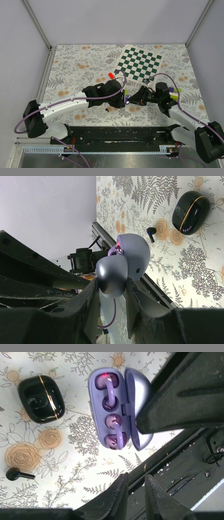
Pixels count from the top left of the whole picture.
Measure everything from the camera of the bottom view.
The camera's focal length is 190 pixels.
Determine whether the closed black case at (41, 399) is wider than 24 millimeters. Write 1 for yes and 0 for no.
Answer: 1
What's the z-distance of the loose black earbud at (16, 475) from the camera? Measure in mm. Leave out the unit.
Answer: 231
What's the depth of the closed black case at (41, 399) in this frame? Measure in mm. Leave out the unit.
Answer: 217
